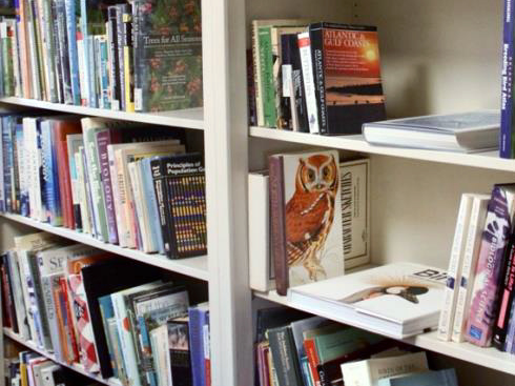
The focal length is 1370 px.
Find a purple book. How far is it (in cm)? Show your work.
Position in the image: (490, 263)
Opposite edges: (477, 345), (507, 185)
Apparent size = √((507 - 477)² + (345 - 185)²) = 163 px
Actual size ≈ 26.0 cm
Distance = focal length × actual size / apparent size = 1370 × 26.0 / 163 = 218.5 cm
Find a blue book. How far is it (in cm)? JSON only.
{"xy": [510, 76], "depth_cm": 213.1}
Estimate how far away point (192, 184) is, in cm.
280.3
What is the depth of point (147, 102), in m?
2.833
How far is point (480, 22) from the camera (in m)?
2.503
